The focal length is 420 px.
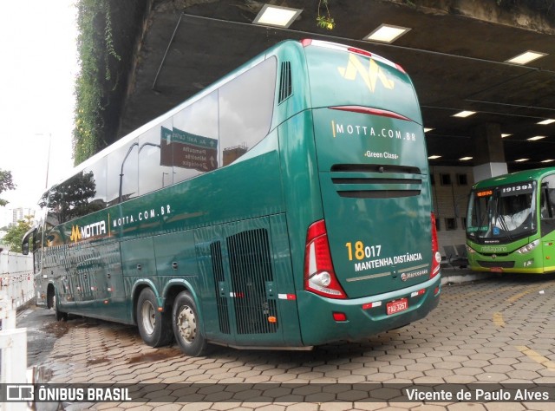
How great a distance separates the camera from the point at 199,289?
5.75 m

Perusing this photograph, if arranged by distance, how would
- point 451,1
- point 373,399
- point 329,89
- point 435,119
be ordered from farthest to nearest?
point 435,119 > point 451,1 > point 329,89 > point 373,399

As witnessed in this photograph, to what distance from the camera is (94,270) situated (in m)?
8.72

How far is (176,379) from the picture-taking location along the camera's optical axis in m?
5.07

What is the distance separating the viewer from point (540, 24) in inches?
335

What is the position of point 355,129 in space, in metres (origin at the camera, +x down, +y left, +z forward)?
(-0.88, -0.91, 4.82)

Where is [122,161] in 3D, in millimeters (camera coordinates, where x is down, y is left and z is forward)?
(-818, 2891, 7762)

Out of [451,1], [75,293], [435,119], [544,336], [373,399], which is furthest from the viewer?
[435,119]

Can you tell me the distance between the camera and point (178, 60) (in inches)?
345

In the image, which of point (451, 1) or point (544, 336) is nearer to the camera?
point (544, 336)

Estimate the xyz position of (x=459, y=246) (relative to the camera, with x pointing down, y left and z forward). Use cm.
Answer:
(168, -743, 1698)

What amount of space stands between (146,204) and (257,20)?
3845mm

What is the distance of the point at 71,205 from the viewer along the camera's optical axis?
997 cm

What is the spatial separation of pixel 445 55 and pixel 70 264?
10.0m

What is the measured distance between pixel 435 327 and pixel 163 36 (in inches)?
276

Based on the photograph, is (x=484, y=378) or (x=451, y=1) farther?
(x=451, y=1)

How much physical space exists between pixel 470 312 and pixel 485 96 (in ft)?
25.0

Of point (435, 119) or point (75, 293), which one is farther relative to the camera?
point (435, 119)

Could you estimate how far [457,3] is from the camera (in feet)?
25.0

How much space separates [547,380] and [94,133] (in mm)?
12542

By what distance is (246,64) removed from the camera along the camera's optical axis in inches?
210

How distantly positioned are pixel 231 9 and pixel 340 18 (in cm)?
205

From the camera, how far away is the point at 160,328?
6.61 m
